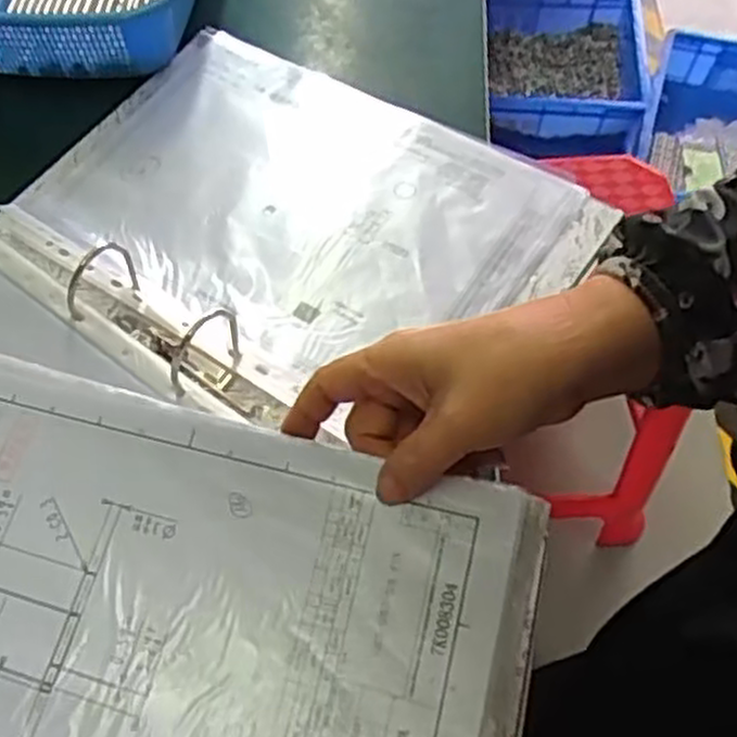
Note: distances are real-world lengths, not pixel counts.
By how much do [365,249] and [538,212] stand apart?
113 mm

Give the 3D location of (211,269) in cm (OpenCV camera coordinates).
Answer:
(-10.0, -6.3, 51.4)

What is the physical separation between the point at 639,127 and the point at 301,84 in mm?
933

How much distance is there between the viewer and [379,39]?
2.048 ft

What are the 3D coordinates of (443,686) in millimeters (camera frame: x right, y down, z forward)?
(28, 127, 343)

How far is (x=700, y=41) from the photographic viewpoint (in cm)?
153.4

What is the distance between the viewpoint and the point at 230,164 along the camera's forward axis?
1.835ft

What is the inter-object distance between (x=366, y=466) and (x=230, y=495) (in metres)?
0.06

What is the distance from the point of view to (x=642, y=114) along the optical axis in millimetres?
1375

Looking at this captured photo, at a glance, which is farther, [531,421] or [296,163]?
[296,163]

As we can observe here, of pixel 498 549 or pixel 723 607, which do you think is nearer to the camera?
pixel 498 549

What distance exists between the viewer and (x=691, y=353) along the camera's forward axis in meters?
0.34

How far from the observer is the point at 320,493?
370 mm

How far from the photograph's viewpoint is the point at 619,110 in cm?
135.2

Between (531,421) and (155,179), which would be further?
(155,179)

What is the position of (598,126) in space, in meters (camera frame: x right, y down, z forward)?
(0.353, -0.382, 1.360)

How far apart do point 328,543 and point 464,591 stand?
59mm

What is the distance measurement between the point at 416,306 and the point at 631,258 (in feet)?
0.60

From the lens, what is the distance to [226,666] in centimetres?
34.8

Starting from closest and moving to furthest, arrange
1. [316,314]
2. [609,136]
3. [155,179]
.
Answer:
[316,314] < [155,179] < [609,136]

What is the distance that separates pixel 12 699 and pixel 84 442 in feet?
0.38

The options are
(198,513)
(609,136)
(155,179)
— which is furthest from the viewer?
(609,136)

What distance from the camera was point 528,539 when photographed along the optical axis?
35.6 centimetres
